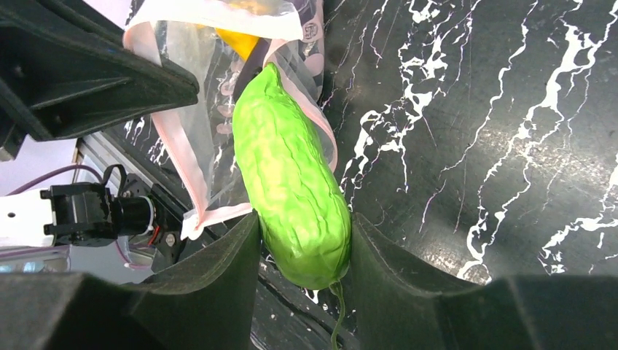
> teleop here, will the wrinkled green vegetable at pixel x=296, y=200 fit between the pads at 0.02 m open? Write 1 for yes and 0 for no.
0
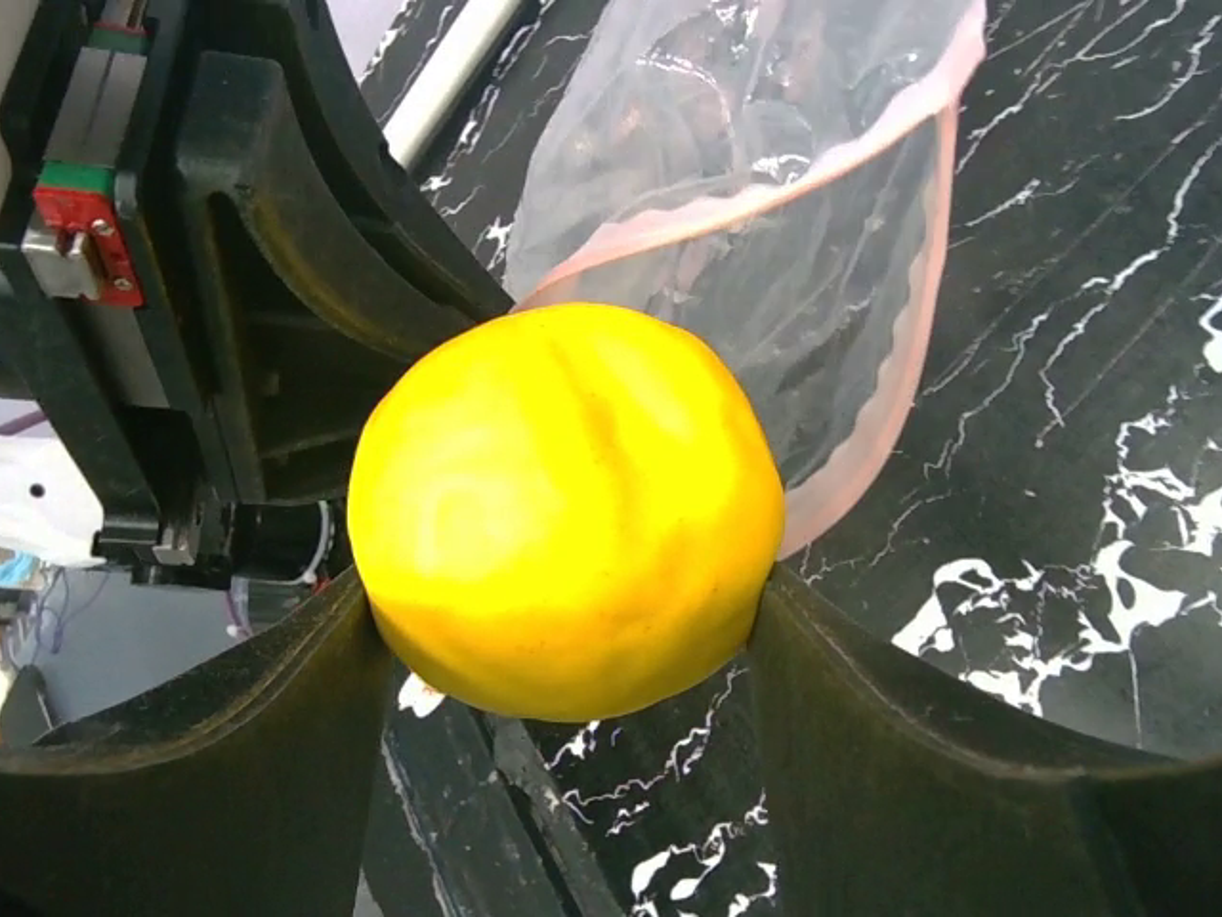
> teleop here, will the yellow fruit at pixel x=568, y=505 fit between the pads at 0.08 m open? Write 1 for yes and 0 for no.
1
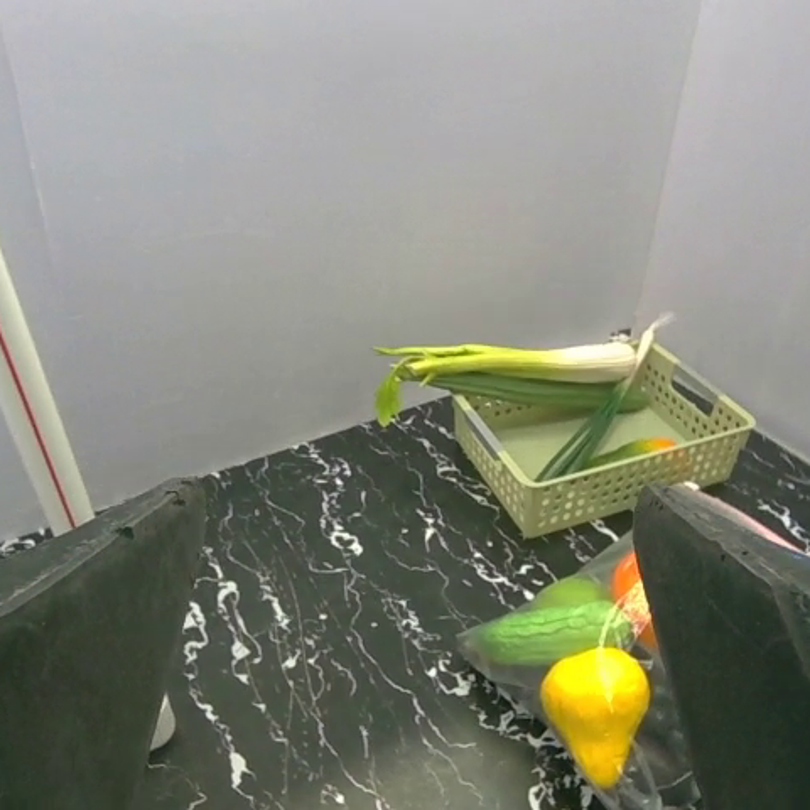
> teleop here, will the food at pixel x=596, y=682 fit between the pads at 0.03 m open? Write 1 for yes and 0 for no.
0
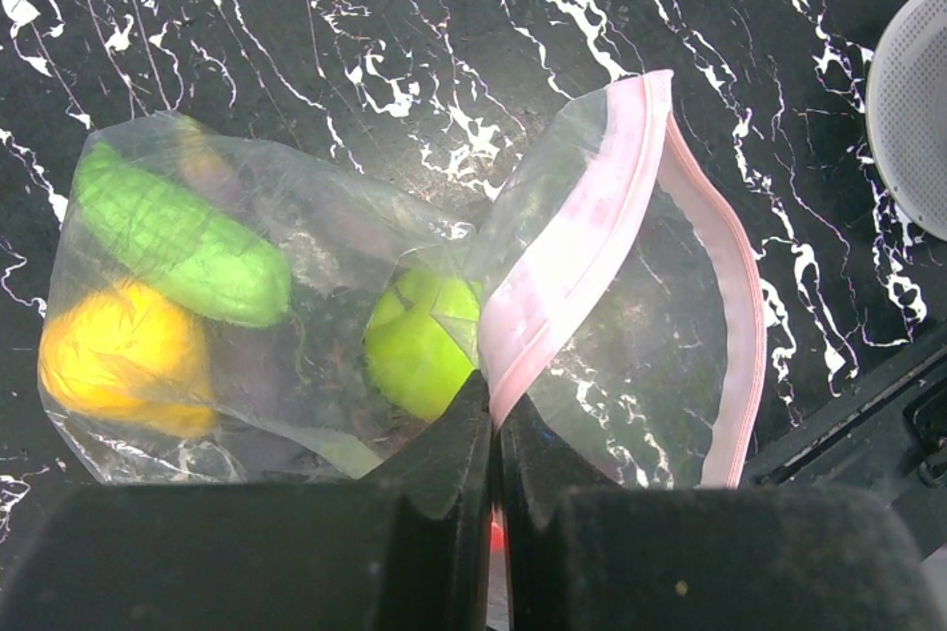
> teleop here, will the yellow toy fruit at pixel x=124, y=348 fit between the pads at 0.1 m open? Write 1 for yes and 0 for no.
1
